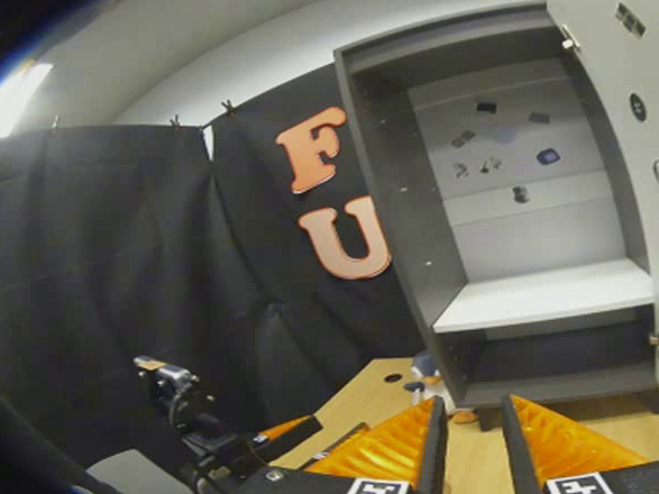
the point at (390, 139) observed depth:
64.7 centimetres
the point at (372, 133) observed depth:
57.4 centimetres
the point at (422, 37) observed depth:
50.8 centimetres
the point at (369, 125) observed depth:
57.4 centimetres
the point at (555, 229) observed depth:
75.5 centimetres
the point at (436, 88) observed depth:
82.2 centimetres
